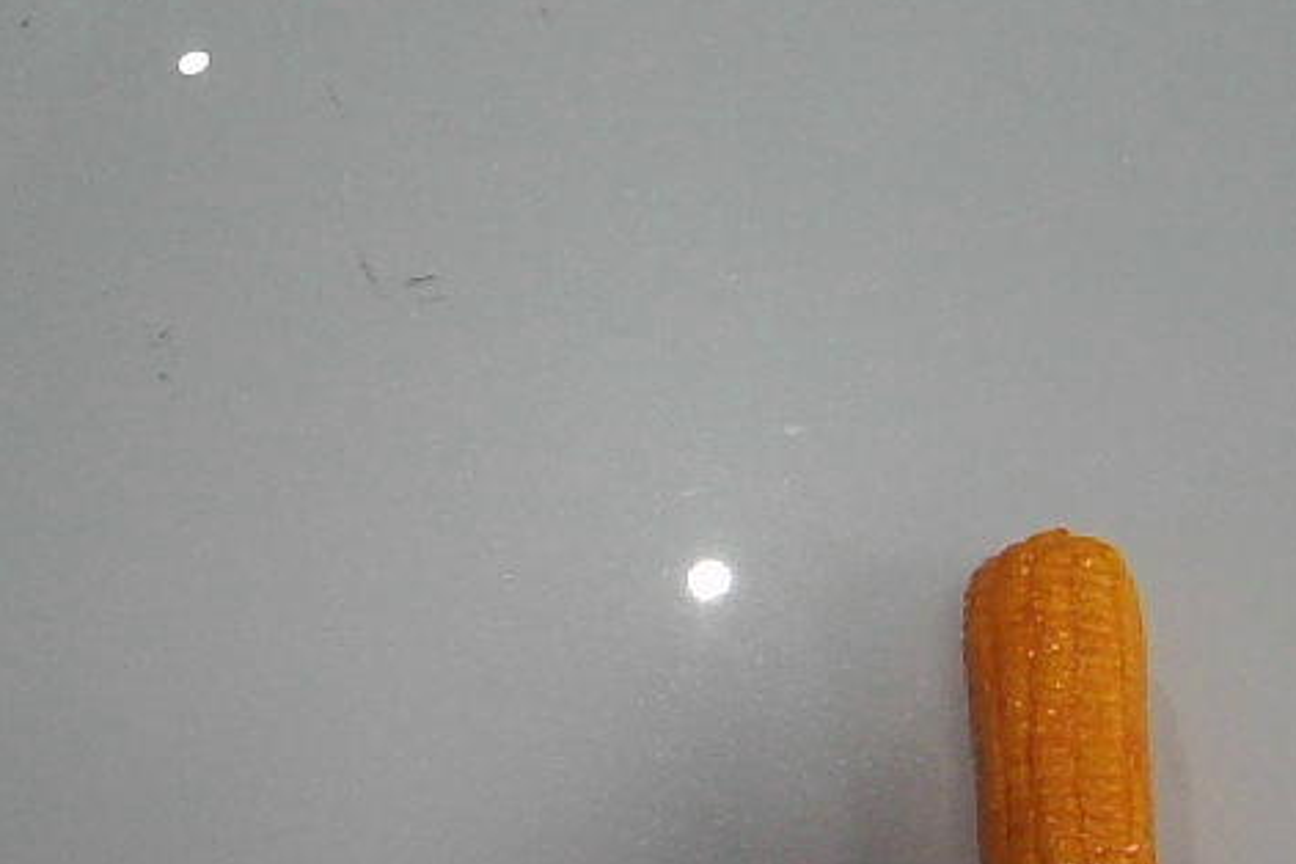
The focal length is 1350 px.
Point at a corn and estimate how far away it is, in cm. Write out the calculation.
Position in the image: (1055, 631)
Edges: (979, 812), (1152, 800)
Apparent size = sqrt((1152 - 979)**2 + (812 - 800)**2) = 173 px
Real size ~ 3.9 cm
Distance = focal length * real size / apparent size = 1350 * 3.9 / 173 = 30.4 cm
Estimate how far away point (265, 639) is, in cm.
41.1
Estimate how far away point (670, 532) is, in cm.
40.7
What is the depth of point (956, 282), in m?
0.44
